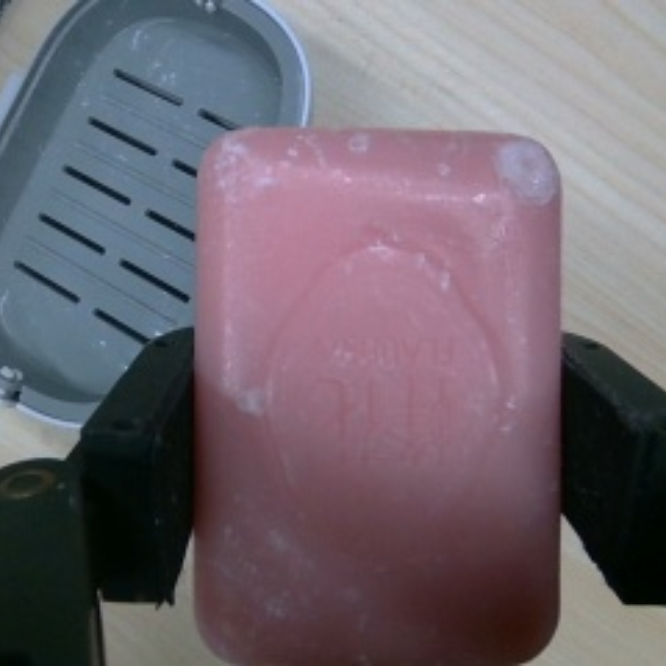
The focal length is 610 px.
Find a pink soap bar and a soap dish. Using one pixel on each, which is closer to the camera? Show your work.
Pink soap bar: at (378, 520), depth: about 7.7 cm
Soap dish: at (40, 270), depth: about 18.2 cm
Comparison: 7.7 < 18.2
Closer to the camera: pink soap bar
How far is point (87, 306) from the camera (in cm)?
17.9
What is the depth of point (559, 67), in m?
0.214
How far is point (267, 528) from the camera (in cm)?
7.8
